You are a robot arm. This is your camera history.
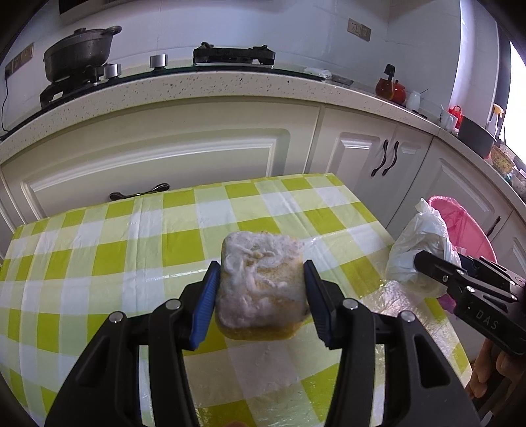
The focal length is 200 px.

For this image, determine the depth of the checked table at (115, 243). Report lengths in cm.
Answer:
Approx. 24.2 cm.
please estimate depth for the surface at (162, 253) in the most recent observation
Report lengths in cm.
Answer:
Approx. 24.5 cm.
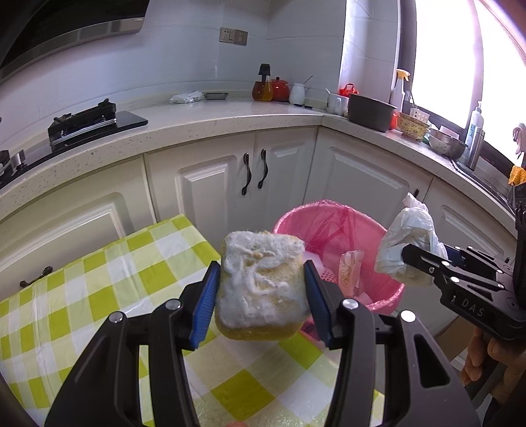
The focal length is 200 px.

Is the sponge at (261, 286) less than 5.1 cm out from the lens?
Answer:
No.
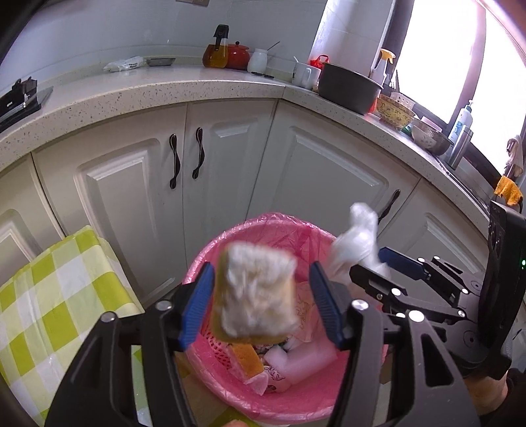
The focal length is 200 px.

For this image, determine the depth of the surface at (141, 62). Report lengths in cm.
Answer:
Approx. 46.9 cm.
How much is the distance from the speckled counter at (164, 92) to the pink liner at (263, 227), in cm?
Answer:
Approx. 25.4 cm.
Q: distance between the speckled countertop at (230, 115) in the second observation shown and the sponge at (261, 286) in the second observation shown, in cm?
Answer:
Approx. 42.2 cm.
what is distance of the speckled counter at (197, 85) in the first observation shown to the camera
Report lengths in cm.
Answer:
Approx. 23.8 cm.
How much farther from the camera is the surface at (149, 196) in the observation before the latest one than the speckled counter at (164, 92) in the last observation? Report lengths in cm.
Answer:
15.2 cm.
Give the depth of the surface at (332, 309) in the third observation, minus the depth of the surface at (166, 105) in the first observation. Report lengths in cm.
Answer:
-18.0 cm.
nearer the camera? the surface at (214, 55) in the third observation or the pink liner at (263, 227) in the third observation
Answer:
The pink liner at (263, 227) in the third observation.
